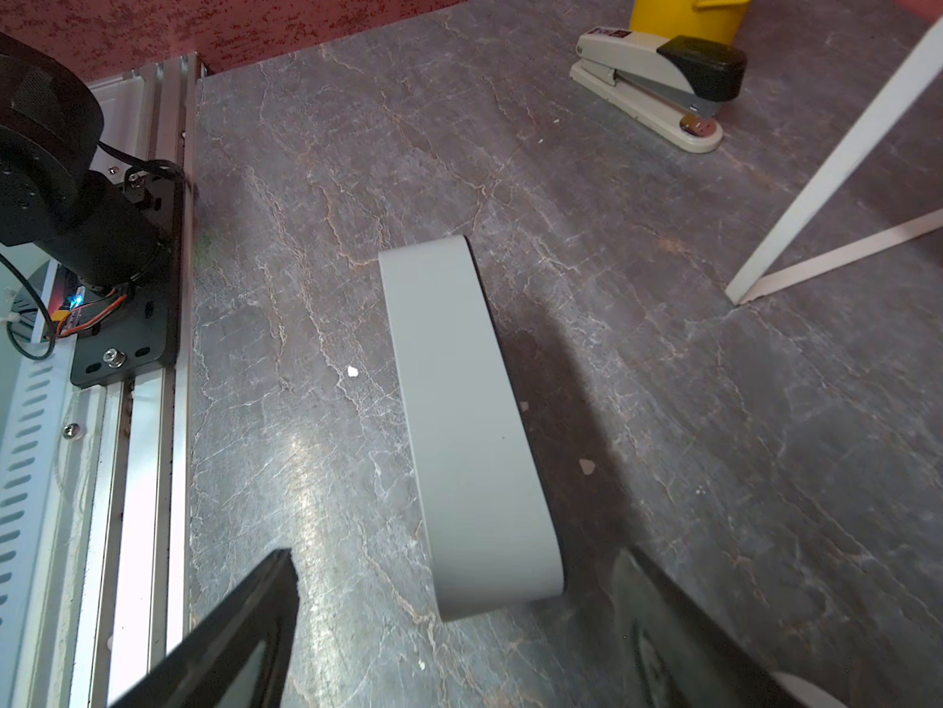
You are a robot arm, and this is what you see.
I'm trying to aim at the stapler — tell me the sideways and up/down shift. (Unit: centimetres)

Right by 17.2 centimetres and up by 12.5 centimetres

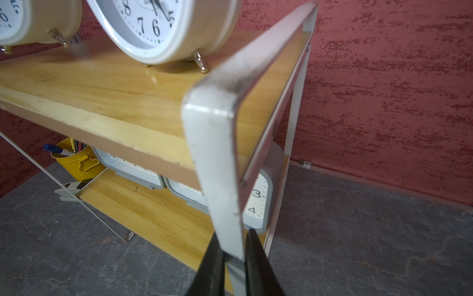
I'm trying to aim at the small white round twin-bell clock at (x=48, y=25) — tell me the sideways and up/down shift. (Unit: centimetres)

Left by 15.2 centimetres and up by 10.9 centimetres

